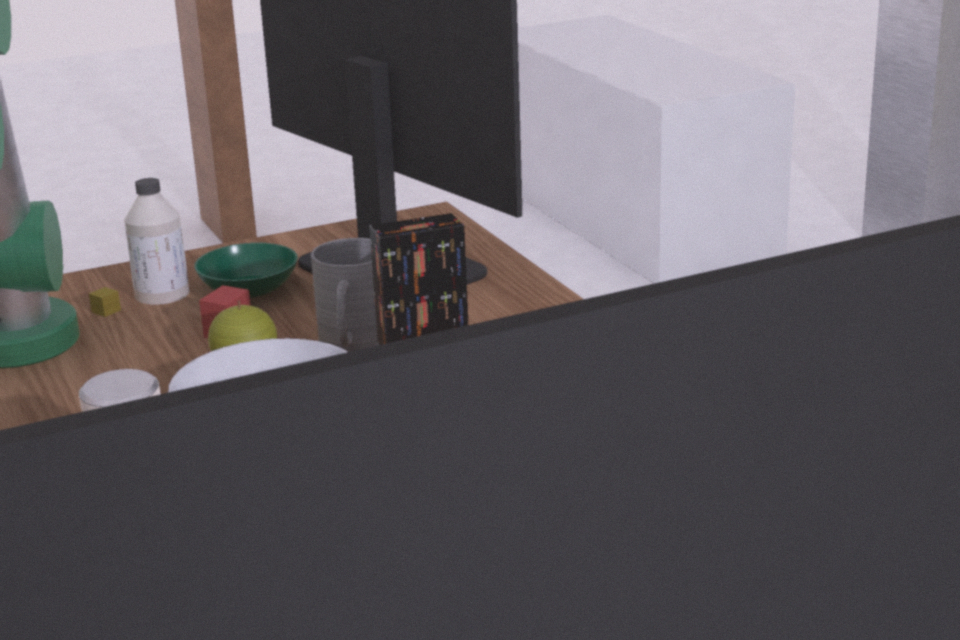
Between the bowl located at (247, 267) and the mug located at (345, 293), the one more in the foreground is the mug.
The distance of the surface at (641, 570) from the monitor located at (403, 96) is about 0.87 meters.
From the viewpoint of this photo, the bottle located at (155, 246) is 1.81 meters away.
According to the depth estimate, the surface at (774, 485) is 1.09 meters from the camera.
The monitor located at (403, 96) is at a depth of 1.78 meters.
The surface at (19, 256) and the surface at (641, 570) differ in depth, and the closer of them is the surface at (641, 570).
